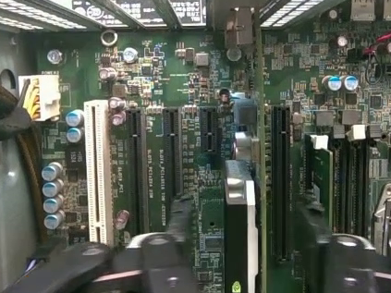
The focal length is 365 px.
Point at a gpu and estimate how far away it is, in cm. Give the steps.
Pixel: (242, 226)
Opposite edges: (224, 234), (257, 234)
Apparent span = 257 − 224 = 33 px
Actual span ≈ 1.3 cm
Depth = focal length × actual span ÷ apparent span = 365 × 1.3 ÷ 33 = 14.4 cm
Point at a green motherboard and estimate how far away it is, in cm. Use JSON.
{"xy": [164, 82], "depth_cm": 20.7}
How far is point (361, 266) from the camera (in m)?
0.09
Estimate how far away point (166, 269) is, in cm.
8.9
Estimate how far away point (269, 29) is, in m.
0.21
